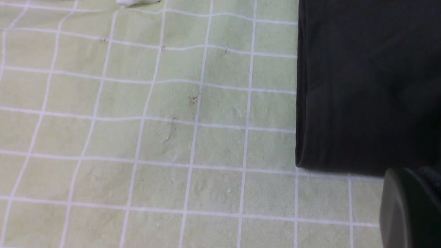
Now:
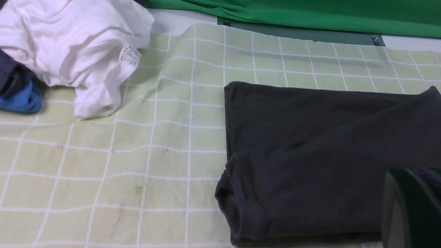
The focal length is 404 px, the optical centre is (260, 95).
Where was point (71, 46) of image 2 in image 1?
out of view
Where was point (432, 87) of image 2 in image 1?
out of view
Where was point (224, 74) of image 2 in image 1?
out of view
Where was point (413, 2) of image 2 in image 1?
out of view
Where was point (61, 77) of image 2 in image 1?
out of view
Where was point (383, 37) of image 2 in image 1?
out of view
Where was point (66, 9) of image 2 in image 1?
out of view
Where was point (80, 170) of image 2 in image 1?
[127, 71]
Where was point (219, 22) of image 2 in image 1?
out of view
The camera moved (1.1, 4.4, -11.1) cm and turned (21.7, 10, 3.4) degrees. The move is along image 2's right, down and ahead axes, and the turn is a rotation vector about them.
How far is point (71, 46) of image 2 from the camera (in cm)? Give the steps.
Match in image 1: out of view, so can't triangulate
Estimated depth ≈ 49.1 cm
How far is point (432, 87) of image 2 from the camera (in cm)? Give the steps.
Match in image 1: out of view, so can't triangulate
Estimated depth ≈ 60.7 cm
